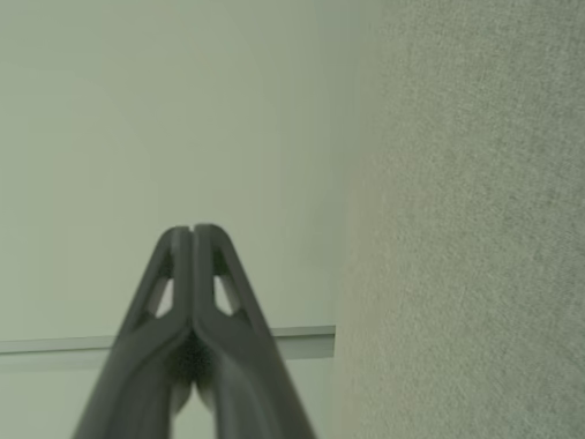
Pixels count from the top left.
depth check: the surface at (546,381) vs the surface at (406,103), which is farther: the surface at (406,103)
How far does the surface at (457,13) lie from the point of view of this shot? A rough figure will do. 217 millimeters
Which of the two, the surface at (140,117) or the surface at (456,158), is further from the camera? the surface at (140,117)
